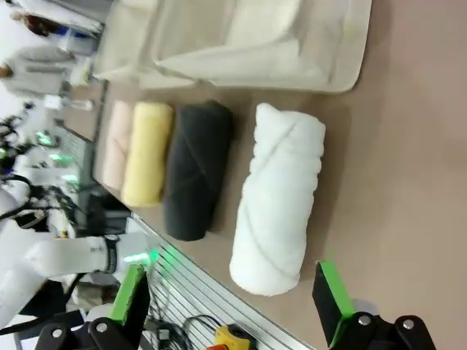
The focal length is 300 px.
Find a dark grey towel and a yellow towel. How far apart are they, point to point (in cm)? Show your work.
Dark grey towel: pixel (203, 134), depth ≈ 41.6 cm
Yellow towel: pixel (151, 116), depth ≈ 55.3 cm
Difference across the image ≈ 13.6 cm
Depth difference = 55.3 − 41.6 = 13.7 cm
Total distance = √(difference across the image² + depth difference²) = √(13.6² + 13.7²) = 19.3 cm
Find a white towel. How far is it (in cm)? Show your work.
Position in the image: (279, 186)
Opposite edges: (260, 294), (293, 112)
Apparent span = √((293 − 260)² + (294 − 112)²) = 185 px
Actual span ≈ 20.3 cm
Distance from the camera = focal length × actual span ÷ apparent span = 300 × 20.3 ÷ 185 = 32.9 cm
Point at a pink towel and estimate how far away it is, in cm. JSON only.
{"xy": [121, 120], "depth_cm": 65.2}
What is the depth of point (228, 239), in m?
0.47
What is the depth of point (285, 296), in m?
0.38
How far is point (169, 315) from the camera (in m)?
0.87
